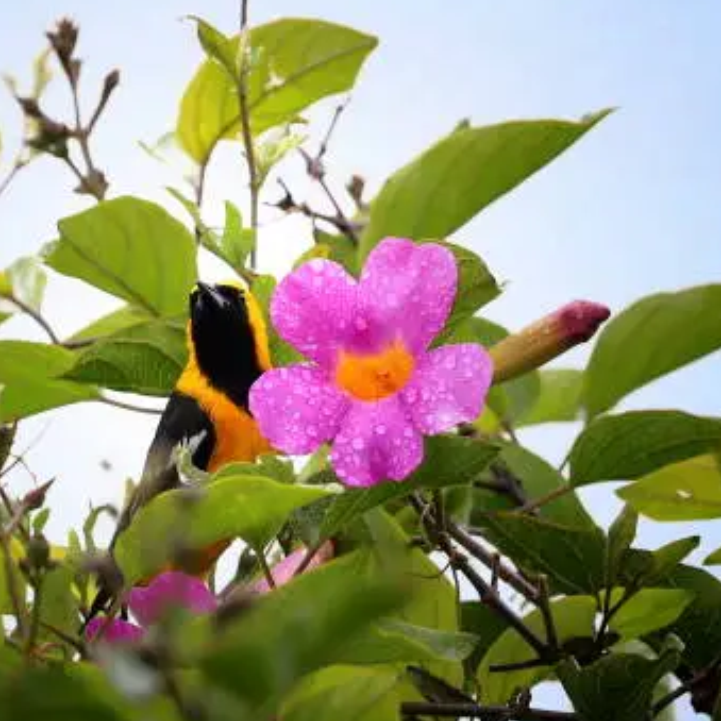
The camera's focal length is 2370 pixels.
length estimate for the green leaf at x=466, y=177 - 5 inches
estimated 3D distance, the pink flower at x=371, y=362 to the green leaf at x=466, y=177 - 5 inches
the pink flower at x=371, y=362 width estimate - 3 inches
